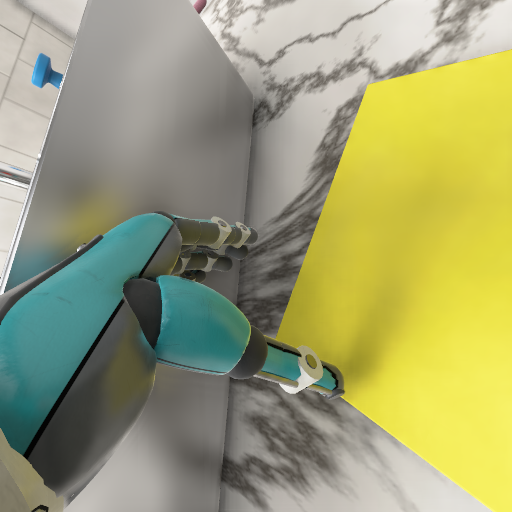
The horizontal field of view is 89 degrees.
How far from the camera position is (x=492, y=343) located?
0.071 meters

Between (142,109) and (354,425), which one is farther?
(142,109)

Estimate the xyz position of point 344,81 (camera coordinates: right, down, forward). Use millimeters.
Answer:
(58, -115, 169)

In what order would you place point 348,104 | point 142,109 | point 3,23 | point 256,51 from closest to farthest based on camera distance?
point 142,109 → point 348,104 → point 256,51 → point 3,23

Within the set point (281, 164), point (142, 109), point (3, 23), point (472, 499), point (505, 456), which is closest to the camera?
point (505, 456)

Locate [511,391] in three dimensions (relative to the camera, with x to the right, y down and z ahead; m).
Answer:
(0.066, 0.035, 0.066)

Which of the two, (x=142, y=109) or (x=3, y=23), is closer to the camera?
(x=142, y=109)

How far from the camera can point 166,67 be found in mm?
156

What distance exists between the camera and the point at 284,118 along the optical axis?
0.204m

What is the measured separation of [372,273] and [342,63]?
0.157 meters

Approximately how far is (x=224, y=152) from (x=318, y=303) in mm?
138

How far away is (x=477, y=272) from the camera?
76 millimetres

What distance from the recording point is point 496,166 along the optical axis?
3.09 inches

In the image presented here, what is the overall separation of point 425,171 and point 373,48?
11.9 centimetres

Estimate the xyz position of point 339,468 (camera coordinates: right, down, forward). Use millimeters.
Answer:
(39, 99, 120)

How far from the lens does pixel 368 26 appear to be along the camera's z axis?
165 mm

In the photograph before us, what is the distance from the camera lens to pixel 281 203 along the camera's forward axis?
0.610 feet

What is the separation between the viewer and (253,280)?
189mm

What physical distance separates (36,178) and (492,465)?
17.2 cm

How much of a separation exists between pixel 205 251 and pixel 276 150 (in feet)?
0.369

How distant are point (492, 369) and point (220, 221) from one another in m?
0.101

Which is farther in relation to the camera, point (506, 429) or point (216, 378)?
point (216, 378)

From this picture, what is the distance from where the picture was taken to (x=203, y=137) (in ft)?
0.580
